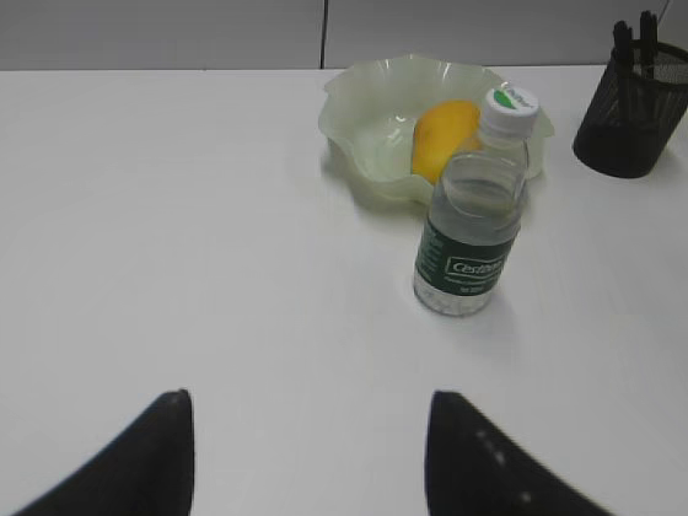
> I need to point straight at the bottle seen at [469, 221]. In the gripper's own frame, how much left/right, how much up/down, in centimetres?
right: 10.8, then down: 3.2
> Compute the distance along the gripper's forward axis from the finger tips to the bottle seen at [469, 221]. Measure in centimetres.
27.5
